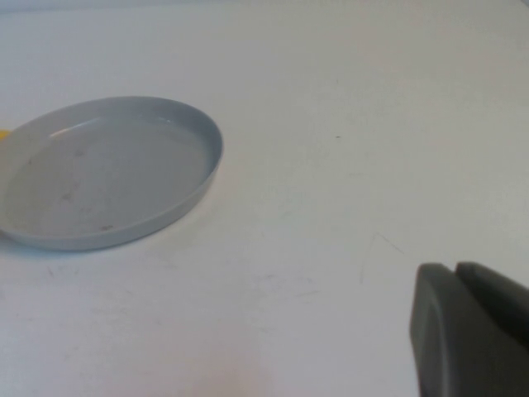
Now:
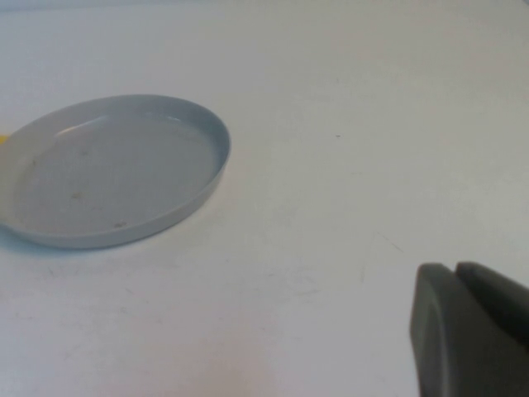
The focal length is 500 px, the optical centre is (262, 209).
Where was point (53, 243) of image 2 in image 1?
[46, 244]
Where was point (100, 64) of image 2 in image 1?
[94, 65]
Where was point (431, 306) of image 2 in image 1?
on the gripper
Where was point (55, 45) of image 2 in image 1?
[50, 47]
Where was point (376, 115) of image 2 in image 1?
[367, 117]
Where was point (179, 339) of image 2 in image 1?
[171, 338]
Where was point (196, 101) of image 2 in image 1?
[189, 102]
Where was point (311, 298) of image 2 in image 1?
[301, 297]
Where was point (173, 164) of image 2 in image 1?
[166, 165]
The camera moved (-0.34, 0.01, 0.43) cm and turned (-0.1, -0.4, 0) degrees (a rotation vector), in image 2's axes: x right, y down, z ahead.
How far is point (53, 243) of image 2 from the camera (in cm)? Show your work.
Match in image 1: (46, 244)
Lens distortion: small
Corrected for the turn = (46, 244) rotated by (0.1, 0.4, 0) degrees = (50, 243)
Disparity in x = 50 − 53 = -3 px, too small to triangulate
Depth ≈ 32.4 cm
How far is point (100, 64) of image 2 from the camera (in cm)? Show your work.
Match in image 1: (94, 65)
Lens distortion: small
Corrected for the turn = (94, 65) rotated by (0.1, 0.4, 0) degrees = (98, 64)
Disparity in x = 98 − 100 = -2 px, too small to triangulate
Depth ≈ 55.6 cm
